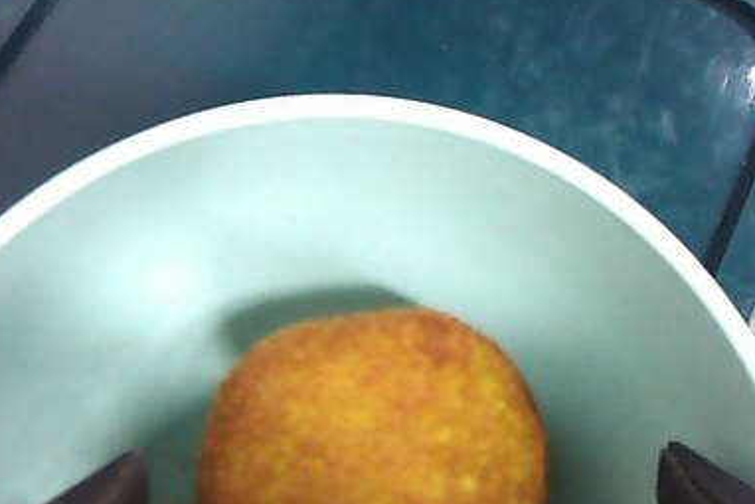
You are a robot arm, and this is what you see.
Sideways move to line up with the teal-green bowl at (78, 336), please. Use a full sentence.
The arm's lateral step to align the jaws with the teal-green bowl at (78, 336) is 5.2 cm left.

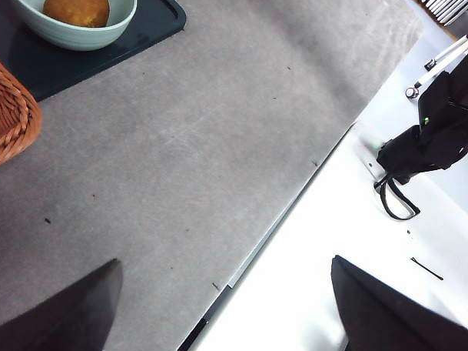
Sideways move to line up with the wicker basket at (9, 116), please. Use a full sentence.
The arm's lateral step to align the jaws with the wicker basket at (9, 116) is 16.6 cm left.

